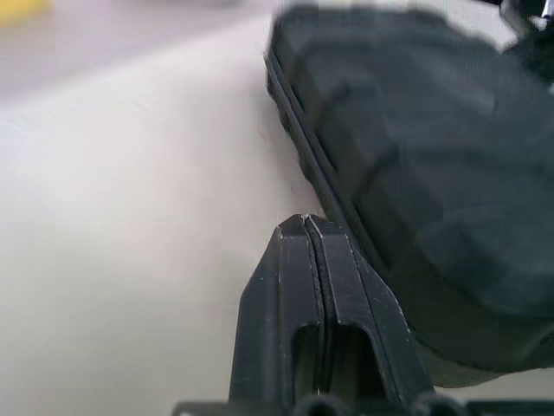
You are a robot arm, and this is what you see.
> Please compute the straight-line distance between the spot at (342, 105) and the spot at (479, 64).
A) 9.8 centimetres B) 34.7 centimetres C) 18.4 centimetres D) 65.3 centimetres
A
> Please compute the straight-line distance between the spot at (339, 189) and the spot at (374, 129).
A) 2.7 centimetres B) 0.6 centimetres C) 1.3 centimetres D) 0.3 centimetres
A
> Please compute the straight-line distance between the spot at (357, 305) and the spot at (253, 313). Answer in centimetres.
1.9 centimetres
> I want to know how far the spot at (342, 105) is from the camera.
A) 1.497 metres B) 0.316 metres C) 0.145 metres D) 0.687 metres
C
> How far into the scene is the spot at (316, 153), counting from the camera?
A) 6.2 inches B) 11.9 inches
A
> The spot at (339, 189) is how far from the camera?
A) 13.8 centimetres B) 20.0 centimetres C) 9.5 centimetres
A
